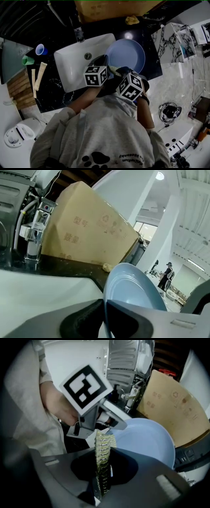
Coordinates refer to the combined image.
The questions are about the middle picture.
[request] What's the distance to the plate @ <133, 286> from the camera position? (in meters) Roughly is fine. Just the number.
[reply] 0.17
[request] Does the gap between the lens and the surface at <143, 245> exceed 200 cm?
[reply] No.
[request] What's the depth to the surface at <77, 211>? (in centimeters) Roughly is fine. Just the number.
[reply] 25
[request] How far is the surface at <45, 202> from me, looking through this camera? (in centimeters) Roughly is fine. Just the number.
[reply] 14
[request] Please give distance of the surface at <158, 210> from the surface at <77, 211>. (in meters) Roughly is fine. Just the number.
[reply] 5.24
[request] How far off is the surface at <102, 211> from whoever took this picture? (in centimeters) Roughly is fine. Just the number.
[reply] 30
